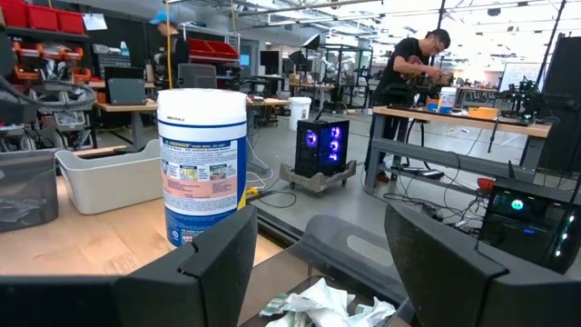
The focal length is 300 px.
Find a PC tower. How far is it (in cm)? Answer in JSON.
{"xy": [321, 134], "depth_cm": 233.6}
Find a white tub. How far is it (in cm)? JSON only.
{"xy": [113, 182], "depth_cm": 49.3}
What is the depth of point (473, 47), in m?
4.583
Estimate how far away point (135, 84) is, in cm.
252.0
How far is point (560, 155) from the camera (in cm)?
280.8
